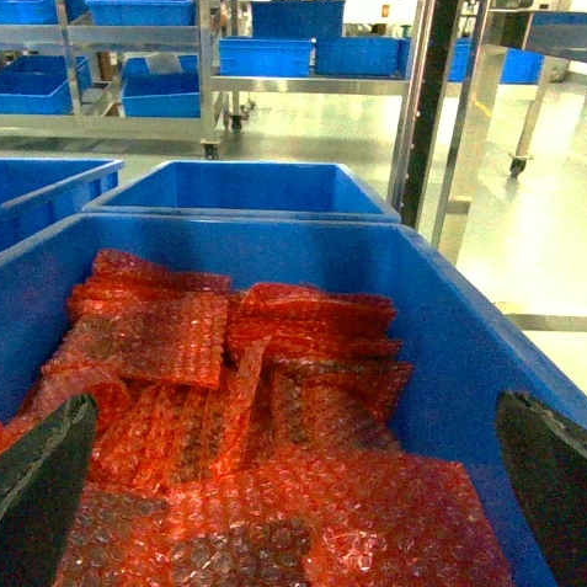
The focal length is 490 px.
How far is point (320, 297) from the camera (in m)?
0.43
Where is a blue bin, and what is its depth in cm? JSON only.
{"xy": [183, 187], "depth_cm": 94.5}
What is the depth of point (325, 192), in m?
0.95
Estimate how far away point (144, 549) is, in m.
0.22
